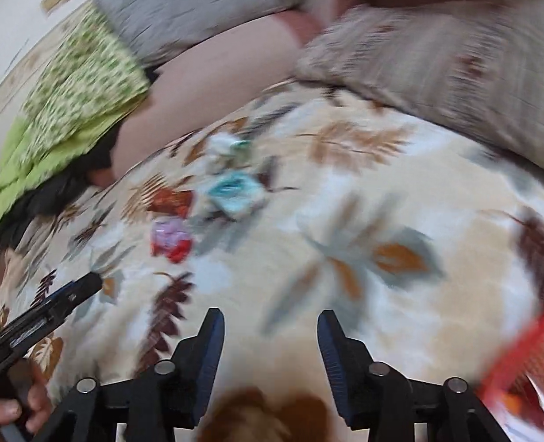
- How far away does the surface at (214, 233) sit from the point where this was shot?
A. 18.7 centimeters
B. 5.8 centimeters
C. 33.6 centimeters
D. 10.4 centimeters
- C
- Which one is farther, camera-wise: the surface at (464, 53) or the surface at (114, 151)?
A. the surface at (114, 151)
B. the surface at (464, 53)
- A
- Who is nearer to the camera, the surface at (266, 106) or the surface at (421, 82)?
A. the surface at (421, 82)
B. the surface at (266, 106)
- A
